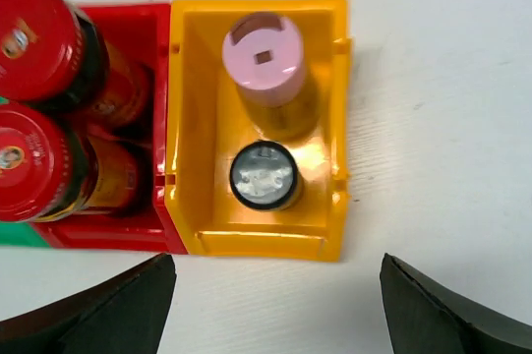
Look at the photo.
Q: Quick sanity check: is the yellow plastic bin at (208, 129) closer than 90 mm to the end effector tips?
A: no
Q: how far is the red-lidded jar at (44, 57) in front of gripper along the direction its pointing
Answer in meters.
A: The red-lidded jar at (44, 57): 0.119 m.
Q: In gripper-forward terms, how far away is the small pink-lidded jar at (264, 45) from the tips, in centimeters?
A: 13.5 cm in the pointing direction.
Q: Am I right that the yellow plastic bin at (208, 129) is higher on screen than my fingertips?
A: Yes.
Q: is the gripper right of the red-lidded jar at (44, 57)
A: yes
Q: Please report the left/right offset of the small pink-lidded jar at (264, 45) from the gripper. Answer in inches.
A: Around 0.4 in left.
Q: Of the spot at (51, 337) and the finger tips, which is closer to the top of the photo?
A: The finger tips are nearer the top of the photo than the spot at (51, 337).
